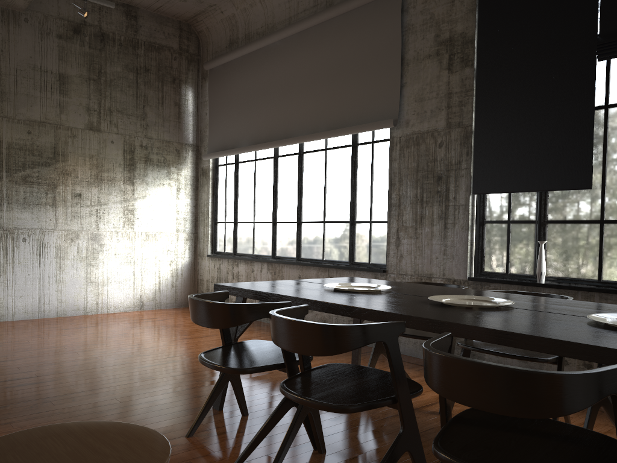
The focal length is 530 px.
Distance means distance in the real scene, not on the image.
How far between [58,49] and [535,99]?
711 cm

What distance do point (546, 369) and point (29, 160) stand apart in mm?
7650

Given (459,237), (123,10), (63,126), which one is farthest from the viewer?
(123,10)

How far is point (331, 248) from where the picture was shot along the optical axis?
24.7 ft

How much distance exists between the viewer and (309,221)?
7861 mm

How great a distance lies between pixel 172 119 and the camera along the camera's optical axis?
970 cm

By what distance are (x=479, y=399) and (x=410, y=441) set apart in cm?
100

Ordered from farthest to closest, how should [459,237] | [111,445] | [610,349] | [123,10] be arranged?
1. [123,10]
2. [459,237]
3. [610,349]
4. [111,445]

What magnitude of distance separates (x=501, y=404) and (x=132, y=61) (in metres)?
9.04

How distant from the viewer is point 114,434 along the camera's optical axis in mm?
1172

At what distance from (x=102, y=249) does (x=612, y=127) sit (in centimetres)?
753

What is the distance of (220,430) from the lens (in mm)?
3830

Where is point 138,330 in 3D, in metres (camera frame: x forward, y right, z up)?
(7.55, -2.40, -1.16)

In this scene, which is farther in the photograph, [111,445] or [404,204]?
[404,204]

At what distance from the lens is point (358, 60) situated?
694cm

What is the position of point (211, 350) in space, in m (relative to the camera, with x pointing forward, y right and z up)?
(3.78, -0.68, -0.72)

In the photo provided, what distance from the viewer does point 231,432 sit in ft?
12.4

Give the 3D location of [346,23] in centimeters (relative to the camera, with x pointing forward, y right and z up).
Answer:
(707, 51, 298)

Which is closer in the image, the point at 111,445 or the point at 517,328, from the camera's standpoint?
the point at 111,445

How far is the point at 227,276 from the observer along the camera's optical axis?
9350mm

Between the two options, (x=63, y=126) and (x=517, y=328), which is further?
(x=63, y=126)

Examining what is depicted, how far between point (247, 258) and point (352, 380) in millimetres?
5935

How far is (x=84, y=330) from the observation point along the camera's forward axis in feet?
24.4
